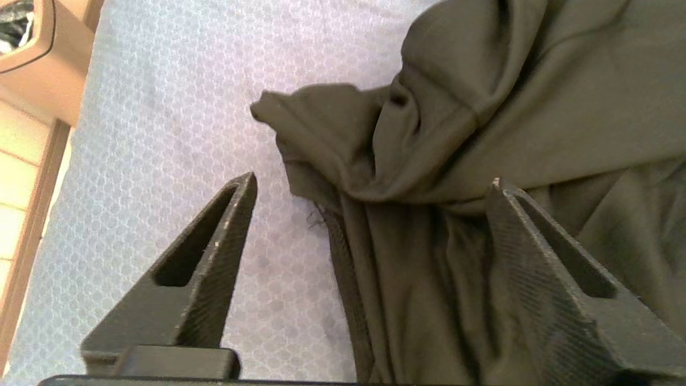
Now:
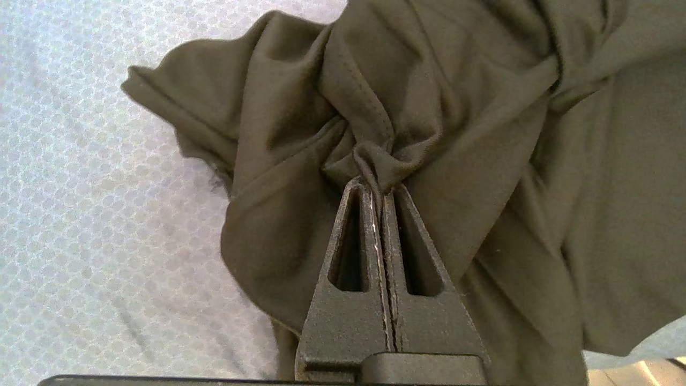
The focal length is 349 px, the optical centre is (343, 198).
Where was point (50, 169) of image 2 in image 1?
[157, 186]
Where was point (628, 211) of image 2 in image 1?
out of view
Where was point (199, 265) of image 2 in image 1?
[289, 301]
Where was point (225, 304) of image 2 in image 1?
[310, 343]
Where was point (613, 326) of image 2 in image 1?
out of view
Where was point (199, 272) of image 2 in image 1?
[288, 307]
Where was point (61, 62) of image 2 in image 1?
[175, 87]
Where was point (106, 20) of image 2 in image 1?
[219, 50]
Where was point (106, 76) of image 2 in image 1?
[215, 103]
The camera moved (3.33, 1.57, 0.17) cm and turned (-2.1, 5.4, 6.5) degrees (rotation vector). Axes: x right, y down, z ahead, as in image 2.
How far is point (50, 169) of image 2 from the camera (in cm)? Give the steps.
Same point in image 1: (157, 186)
Lens distortion: small
Corrected for the turn = (157, 186) rotated by (2.1, -5.4, -6.5) degrees = (111, 196)
Parallax in x = 111 - 50 = 61 px
Pixels from centre = 111 - 343 = -232 px
Depth = (focal length * move right - pixels from centre * move ahead) / parallax = (349 * 3.33 - (-232) * 0.17) / 61 = (1162.17 - (-39.44)) / 61 = 1201.61 / 61 = 19.7 cm
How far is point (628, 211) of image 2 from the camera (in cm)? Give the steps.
Same point in image 1: out of view, so can't triangulate
Estimated depth ~ 14.6 cm
